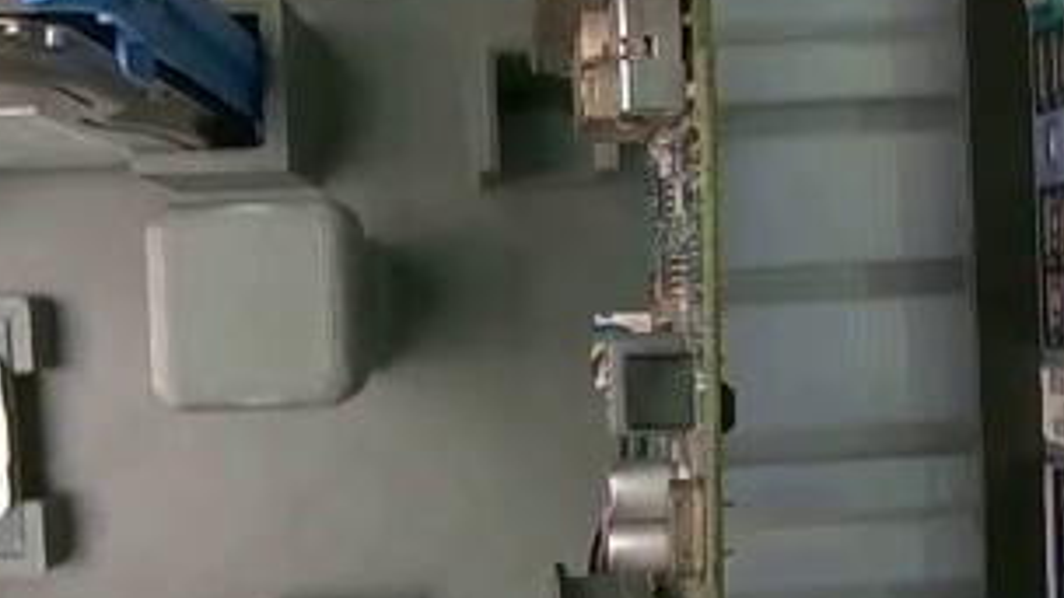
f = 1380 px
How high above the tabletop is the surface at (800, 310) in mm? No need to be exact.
0
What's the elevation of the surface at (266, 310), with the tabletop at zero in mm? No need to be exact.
146
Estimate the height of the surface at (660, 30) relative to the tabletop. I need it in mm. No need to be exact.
194
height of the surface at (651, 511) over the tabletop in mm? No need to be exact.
182
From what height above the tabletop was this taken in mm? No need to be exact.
337
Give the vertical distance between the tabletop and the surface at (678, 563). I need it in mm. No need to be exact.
187
